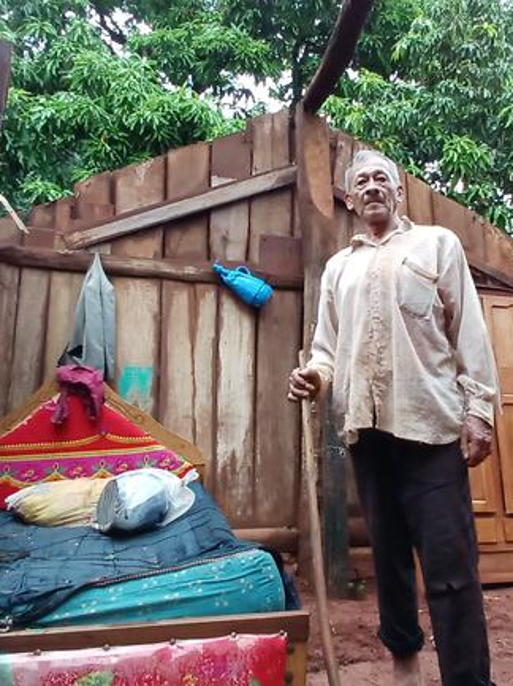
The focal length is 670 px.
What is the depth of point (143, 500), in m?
2.535
